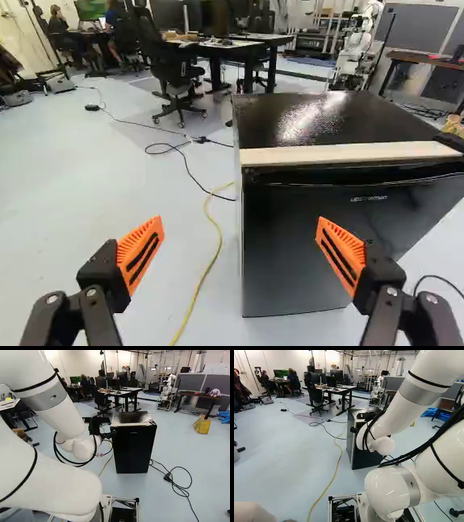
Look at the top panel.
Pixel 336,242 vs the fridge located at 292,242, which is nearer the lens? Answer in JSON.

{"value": "pixel 336,242"}

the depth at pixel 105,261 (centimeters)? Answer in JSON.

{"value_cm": 11.8}

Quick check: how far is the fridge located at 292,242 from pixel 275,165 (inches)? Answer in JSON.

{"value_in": 8.0}

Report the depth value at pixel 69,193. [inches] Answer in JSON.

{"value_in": 56.4}

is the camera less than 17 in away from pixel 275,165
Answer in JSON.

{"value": true}

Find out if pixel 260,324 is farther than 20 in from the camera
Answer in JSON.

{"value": true}

